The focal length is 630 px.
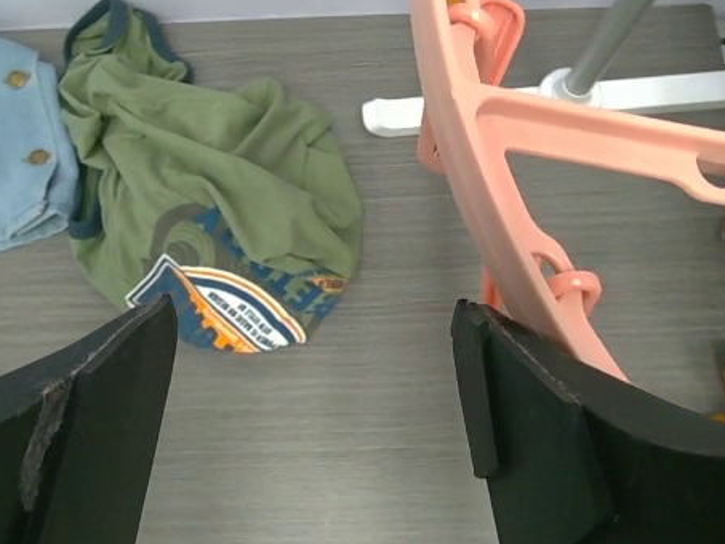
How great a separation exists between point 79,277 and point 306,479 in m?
0.27

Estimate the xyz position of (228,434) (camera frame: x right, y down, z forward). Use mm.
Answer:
(-111, 133, 517)

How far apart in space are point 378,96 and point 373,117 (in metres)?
0.04

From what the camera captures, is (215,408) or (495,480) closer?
(495,480)

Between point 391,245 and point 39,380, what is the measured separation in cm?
47.5

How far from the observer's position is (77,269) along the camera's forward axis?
55.3cm

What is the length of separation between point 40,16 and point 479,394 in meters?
0.65

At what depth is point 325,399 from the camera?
0.52 metres

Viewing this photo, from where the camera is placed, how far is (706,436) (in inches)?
2.89

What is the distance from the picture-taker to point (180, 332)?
51.7cm

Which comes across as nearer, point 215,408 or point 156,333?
point 156,333

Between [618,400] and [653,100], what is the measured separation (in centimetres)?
56.2

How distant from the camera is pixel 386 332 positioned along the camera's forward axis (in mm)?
539

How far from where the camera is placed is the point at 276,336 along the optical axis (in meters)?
0.50

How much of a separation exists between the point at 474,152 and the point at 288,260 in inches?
14.52

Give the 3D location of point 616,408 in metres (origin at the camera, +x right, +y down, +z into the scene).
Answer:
(0.034, 0.018, 0.086)

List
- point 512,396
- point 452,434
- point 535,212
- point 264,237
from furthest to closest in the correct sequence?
point 535,212, point 452,434, point 264,237, point 512,396

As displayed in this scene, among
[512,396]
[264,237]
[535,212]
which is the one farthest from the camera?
[535,212]

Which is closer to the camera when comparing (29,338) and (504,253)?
(504,253)

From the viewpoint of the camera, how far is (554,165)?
57.7cm

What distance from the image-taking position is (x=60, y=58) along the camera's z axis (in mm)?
606

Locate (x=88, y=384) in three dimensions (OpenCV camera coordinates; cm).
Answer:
(-4.2, 1.7, 9.5)

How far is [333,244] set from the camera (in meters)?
0.49
